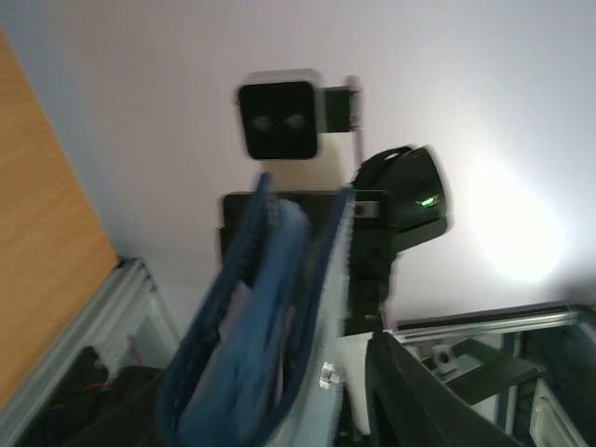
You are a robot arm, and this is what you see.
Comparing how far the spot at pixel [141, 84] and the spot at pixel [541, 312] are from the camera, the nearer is the spot at pixel [141, 84].
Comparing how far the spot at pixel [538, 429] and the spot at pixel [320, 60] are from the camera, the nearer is the spot at pixel [320, 60].
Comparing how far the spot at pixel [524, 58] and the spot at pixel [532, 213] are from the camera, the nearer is the spot at pixel [524, 58].
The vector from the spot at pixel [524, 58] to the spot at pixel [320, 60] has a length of 30.2 cm.
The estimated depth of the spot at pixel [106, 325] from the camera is 59.5 cm.
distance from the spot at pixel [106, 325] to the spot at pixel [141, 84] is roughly 39.3 cm
